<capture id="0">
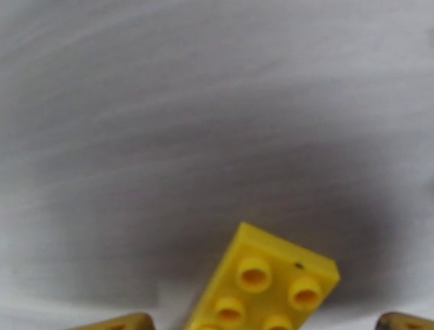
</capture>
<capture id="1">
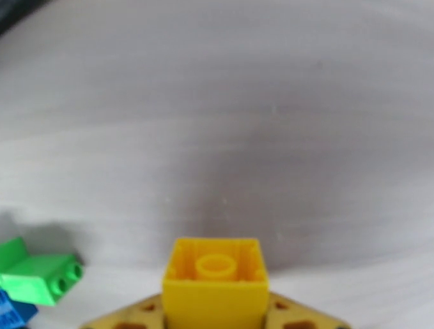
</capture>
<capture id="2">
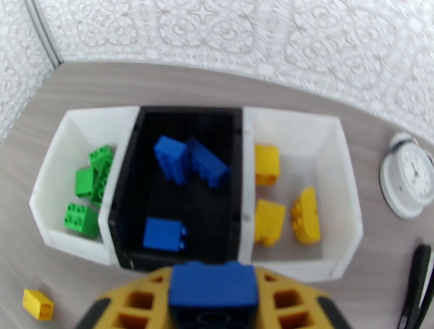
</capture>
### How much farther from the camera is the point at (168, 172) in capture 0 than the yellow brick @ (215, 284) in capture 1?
0.021 m

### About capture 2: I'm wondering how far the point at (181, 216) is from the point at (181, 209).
Around 0.009 m

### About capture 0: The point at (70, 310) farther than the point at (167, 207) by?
Around 0.022 m

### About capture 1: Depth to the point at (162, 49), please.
Around 0.109 m

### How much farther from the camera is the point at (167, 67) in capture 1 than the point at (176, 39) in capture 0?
0.032 m

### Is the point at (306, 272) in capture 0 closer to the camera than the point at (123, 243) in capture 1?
Yes

